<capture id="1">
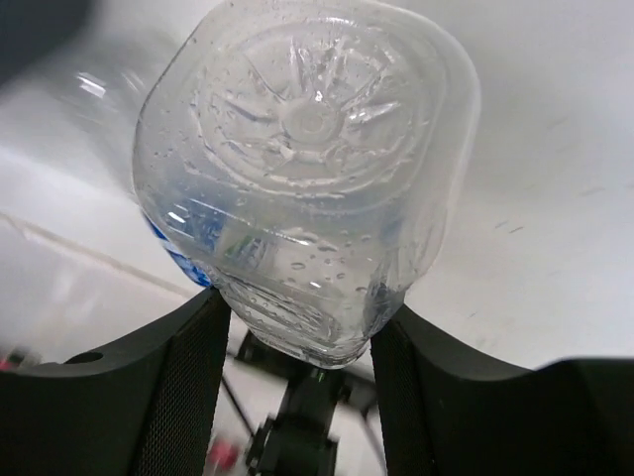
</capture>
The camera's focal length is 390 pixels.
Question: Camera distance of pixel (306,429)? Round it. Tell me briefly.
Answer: 39 cm, roughly.

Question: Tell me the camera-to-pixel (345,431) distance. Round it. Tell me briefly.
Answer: The depth is 62 cm.

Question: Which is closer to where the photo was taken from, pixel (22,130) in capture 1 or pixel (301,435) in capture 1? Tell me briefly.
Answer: Pixel (22,130) in capture 1 is closer.

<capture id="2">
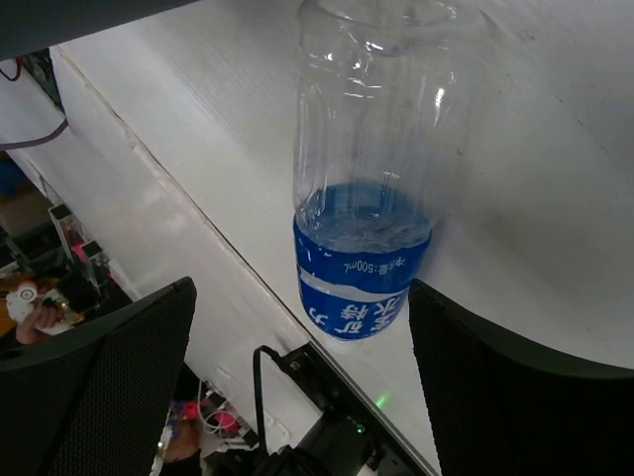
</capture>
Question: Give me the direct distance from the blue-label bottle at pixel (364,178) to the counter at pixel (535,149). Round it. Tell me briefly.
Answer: approx 9 cm

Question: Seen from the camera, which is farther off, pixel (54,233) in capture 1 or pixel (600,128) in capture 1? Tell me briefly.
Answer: The more distant is pixel (54,233) in capture 1.

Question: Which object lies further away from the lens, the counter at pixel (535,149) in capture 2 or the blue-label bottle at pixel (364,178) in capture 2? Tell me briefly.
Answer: The more distant is the blue-label bottle.

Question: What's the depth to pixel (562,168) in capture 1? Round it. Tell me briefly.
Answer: I'd estimate 22 cm.

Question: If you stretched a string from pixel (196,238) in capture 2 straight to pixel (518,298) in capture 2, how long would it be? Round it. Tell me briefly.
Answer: Estimated: 34 cm.

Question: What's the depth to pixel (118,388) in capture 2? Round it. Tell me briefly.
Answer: Roughly 9 cm from the viewpoint.

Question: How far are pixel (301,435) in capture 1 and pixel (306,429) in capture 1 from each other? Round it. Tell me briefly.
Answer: Close to 1 cm.

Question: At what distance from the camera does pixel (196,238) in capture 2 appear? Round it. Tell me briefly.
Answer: Its depth is about 44 cm.

